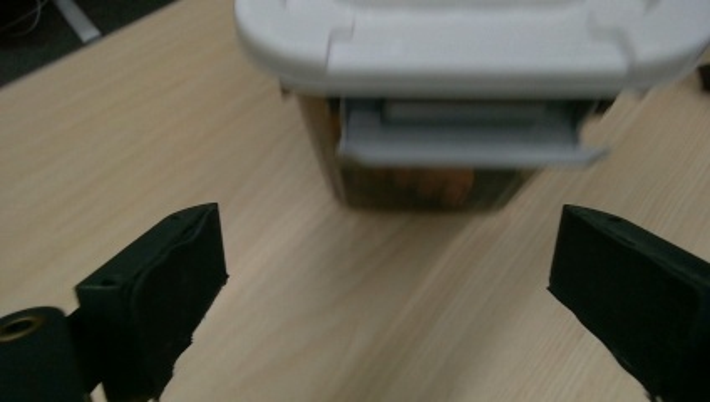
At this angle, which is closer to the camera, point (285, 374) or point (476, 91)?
point (476, 91)

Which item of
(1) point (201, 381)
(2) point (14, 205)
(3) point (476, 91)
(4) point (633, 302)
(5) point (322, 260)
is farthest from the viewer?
(2) point (14, 205)

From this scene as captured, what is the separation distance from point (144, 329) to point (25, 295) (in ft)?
0.74

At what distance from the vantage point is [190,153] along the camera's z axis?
0.27 metres

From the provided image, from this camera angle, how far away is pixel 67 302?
0.692 feet

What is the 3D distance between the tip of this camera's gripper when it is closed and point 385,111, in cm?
4.3

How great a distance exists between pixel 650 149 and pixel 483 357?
19.8cm

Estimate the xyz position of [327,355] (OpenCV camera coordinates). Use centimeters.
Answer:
(-1.5, 8.3, 19.4)

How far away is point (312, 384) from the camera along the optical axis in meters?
0.19

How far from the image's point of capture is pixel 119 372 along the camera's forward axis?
6.2 centimetres

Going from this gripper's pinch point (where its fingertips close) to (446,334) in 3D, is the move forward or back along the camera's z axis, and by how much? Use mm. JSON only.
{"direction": "forward", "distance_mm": 85}

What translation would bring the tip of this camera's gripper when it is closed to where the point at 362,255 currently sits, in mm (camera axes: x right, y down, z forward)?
(-5, 26, 110)

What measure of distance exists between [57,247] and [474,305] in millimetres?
263

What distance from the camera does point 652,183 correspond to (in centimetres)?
24.4

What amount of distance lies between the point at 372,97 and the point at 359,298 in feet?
0.40

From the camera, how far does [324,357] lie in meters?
0.19

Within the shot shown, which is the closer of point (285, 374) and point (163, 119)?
point (285, 374)

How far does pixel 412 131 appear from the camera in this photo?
0.424ft

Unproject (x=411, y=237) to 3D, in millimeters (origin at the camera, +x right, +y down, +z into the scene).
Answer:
(35, 22, 229)

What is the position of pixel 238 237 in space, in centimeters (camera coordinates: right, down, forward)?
(-7.5, 2.3, 23.2)

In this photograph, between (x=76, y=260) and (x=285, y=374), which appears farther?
(x=76, y=260)

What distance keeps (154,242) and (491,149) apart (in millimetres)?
101

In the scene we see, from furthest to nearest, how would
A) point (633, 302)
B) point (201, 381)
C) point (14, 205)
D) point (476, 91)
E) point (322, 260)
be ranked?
point (14, 205), point (322, 260), point (201, 381), point (476, 91), point (633, 302)

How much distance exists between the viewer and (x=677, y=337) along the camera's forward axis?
6.2 centimetres

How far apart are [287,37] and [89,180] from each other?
0.729 feet

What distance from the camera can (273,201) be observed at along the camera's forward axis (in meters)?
0.24

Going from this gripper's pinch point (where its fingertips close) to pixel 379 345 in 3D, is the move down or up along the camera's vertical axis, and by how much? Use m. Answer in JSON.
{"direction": "down", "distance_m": 0.071}
